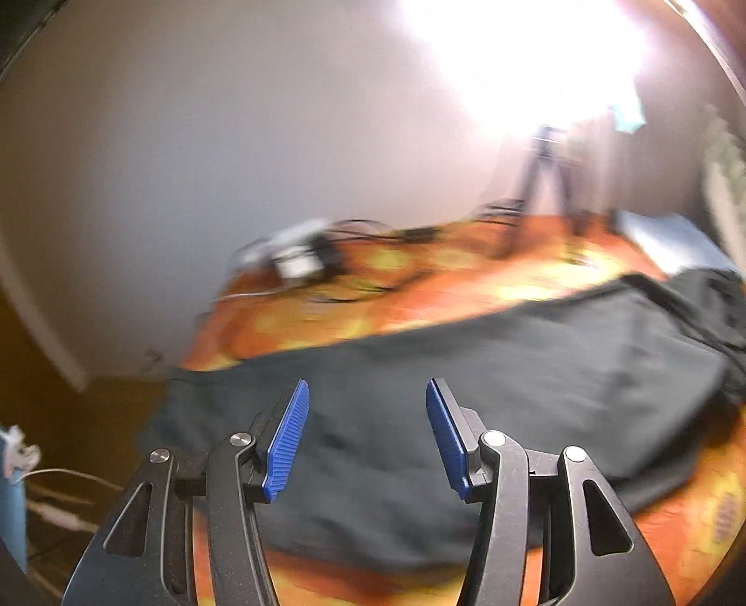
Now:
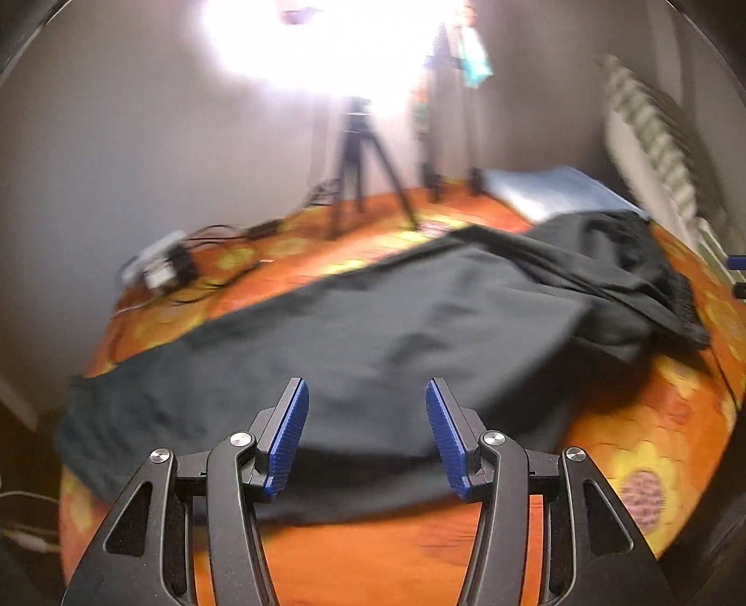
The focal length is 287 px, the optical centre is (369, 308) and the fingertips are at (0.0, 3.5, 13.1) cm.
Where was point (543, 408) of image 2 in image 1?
[686, 443]
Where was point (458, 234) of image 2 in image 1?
[626, 279]
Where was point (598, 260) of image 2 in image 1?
[715, 317]
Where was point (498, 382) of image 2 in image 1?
[673, 419]
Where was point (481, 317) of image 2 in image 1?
[655, 360]
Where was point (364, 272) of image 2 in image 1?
[561, 303]
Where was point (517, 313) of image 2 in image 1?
[680, 360]
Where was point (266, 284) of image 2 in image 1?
[444, 297]
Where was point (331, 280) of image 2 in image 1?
[531, 307]
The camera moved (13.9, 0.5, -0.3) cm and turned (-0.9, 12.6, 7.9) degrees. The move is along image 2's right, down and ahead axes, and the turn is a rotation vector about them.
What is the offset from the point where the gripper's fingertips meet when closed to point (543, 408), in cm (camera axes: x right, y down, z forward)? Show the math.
Same point in image 1: (686, 443)
Lens distortion: too large to triangulate
Depth by eye ≈ 16.6 cm
Right of the camera ≈ 12.2 cm
Down from the camera ≈ 7.1 cm
From the fingertips = (right, down, depth) − fingertips = (12.2, 7.1, 16.6) − (0.0, 3.5, 13.1) = (12.2, 3.6, 3.5) cm
Is that point where the fingertips would close? no
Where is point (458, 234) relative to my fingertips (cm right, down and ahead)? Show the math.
Same point in image 1: (626, 279)
Lens distortion: too large to triangulate
Depth by eye ≈ 31.3 cm
Right of the camera ≈ 10.2 cm
Down from the camera ≈ -8.5 cm
From the fingertips = (right, down, depth) − fingertips = (10.2, -8.5, 31.3) − (0.0, 3.5, 13.1) = (10.2, -12.0, 18.2) cm
Is that point where the fingertips would close? no
